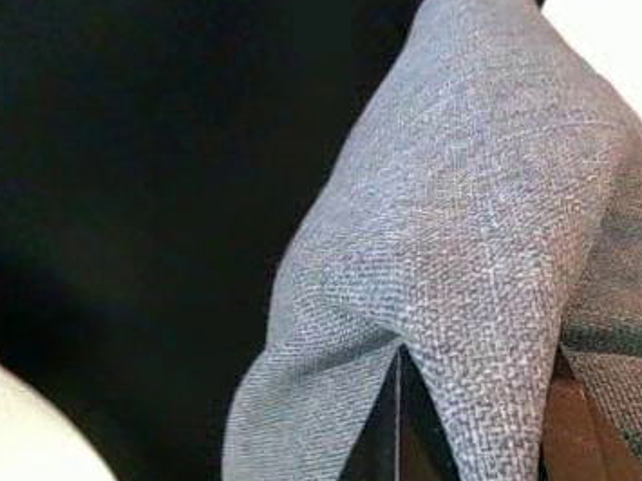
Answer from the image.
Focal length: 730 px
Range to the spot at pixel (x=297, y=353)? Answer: about 5.0 inches
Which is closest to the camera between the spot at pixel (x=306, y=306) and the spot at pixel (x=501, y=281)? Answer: the spot at pixel (x=501, y=281)
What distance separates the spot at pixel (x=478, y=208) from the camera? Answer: about 4.2 inches
